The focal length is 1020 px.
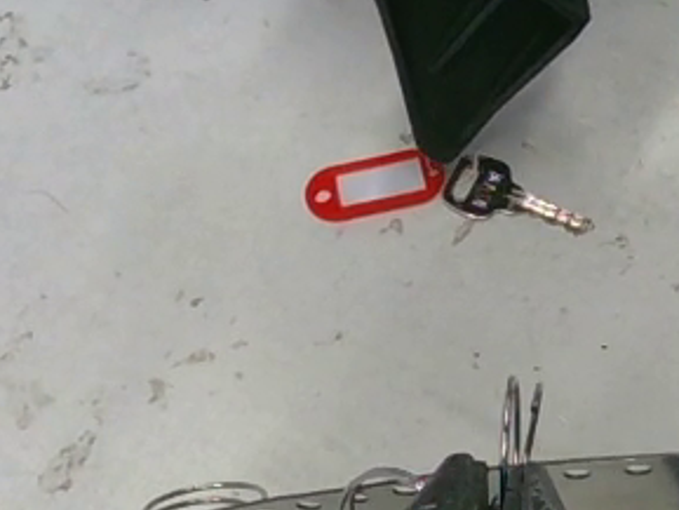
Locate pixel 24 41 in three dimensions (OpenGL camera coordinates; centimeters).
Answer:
(-11.6, 7.9, -42.5)

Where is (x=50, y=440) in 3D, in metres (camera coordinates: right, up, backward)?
(-0.089, -0.059, -0.338)

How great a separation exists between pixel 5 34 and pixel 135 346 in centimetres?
14.9

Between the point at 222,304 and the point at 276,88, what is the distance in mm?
90

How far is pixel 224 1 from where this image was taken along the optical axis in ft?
1.381

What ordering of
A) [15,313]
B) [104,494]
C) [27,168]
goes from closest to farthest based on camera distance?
[104,494] → [15,313] → [27,168]

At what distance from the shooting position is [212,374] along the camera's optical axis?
340mm

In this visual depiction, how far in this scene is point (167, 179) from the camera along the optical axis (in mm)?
382

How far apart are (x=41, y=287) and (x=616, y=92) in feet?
0.699

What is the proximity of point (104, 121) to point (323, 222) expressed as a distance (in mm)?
94

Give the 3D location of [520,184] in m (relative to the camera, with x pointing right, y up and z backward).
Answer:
(0.064, 0.025, -0.358)

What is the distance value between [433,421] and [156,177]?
5.41 inches

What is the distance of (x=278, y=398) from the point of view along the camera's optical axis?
333mm

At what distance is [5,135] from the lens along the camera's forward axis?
0.403 meters

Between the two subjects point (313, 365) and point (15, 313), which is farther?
point (15, 313)

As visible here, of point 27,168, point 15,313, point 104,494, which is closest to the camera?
point 104,494

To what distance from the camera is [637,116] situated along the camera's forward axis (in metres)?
0.365

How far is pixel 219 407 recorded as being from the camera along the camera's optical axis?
334 millimetres

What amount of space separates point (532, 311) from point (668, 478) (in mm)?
172

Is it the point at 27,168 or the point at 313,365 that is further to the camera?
the point at 27,168

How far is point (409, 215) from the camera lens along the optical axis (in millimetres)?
359

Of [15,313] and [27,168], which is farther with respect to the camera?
[27,168]

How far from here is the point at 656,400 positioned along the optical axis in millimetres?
310
